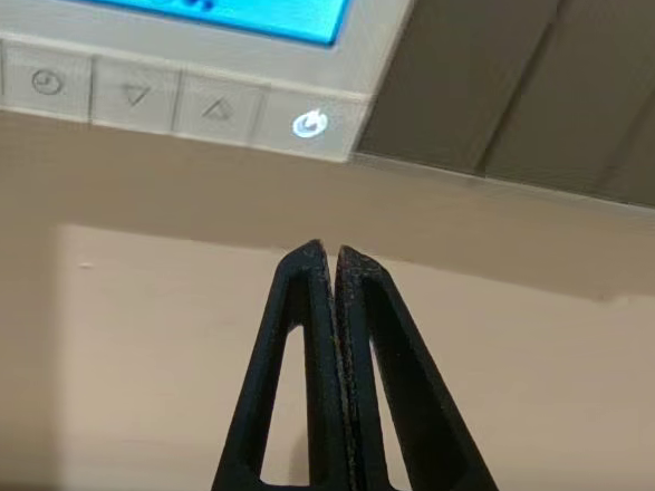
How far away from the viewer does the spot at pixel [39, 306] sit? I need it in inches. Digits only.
7.8
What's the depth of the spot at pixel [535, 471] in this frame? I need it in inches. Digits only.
11.9
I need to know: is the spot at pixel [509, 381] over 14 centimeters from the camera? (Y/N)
Y
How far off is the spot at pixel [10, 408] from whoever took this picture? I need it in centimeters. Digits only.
23.2
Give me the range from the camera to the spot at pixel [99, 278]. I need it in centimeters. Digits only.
19.4
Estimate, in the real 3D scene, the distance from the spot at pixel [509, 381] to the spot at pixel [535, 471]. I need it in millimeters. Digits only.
73
